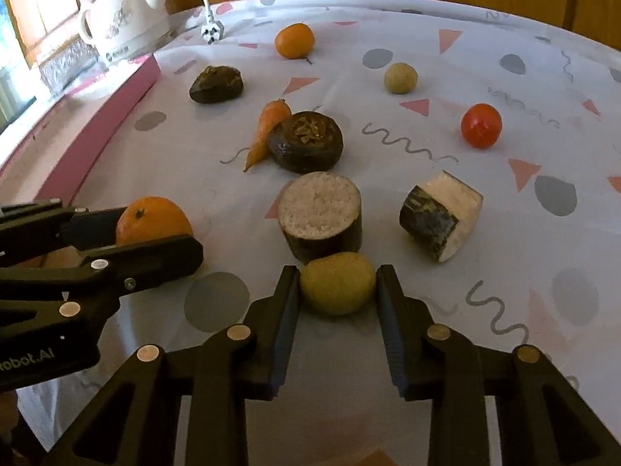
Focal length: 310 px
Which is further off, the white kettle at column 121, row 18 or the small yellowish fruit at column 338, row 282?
white kettle
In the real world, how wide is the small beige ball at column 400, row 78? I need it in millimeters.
27
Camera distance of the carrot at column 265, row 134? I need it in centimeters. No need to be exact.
18
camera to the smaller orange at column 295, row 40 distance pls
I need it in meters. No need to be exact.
0.27
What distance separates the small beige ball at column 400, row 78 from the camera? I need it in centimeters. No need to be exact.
22
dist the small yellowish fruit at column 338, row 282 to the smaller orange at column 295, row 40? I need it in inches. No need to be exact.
10
